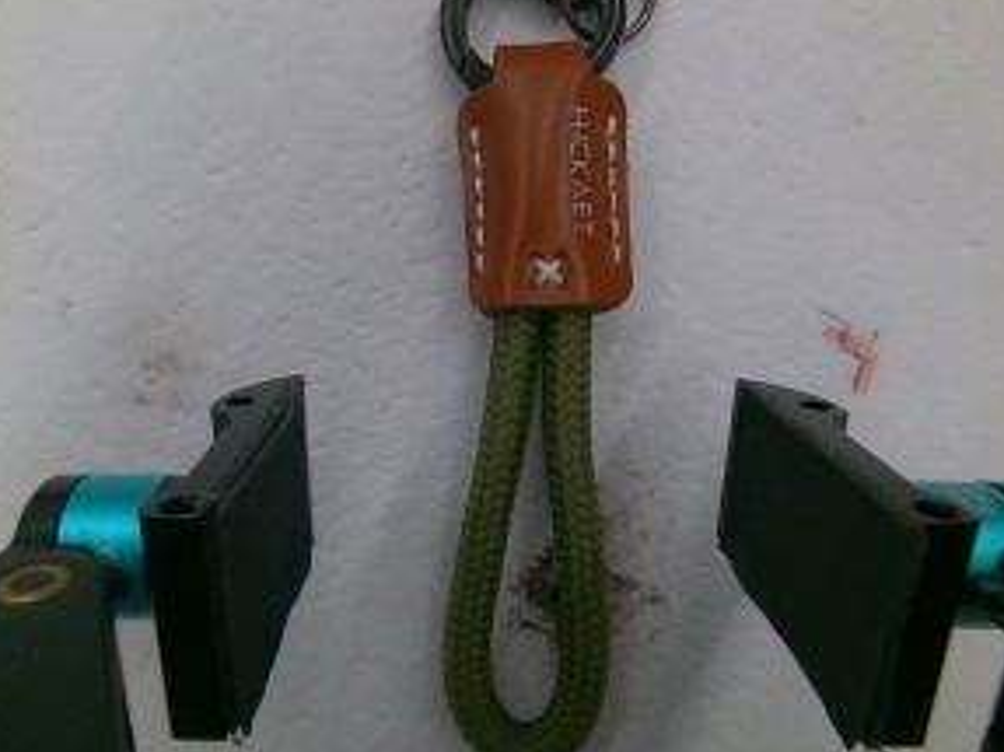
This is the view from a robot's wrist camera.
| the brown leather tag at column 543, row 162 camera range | 10.4 cm |
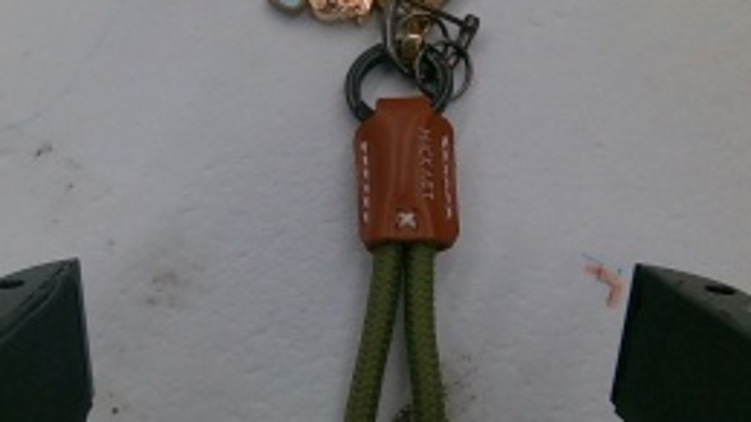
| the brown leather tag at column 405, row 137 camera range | 14.9 cm |
